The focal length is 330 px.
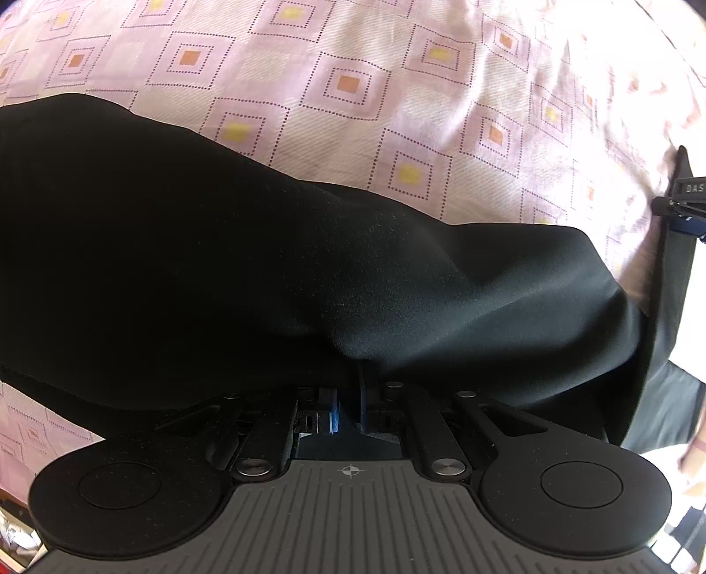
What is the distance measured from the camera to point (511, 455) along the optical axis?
0.197 feet

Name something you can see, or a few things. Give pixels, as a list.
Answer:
- bedsheet [397, 88]
- black pants [264, 264]

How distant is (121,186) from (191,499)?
4.15 inches

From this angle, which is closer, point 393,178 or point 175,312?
point 175,312

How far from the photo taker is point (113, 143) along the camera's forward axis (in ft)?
0.283

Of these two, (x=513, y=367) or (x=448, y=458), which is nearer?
(x=448, y=458)

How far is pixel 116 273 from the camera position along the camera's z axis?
9.6 cm

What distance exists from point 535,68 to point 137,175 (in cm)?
20.6

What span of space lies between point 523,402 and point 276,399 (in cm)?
12.2

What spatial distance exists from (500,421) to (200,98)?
16.1cm

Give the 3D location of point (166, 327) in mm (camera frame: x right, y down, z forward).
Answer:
(-69, 12, 105)

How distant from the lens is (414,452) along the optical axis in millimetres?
68

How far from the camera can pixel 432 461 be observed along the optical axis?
6.2 centimetres

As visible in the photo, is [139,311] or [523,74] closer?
[139,311]

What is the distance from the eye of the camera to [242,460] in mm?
61

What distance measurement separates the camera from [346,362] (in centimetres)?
11.7

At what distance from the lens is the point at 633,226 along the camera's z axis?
0.531ft

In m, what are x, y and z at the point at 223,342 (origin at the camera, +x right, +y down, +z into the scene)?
(-0.048, 0.017, 0.111)
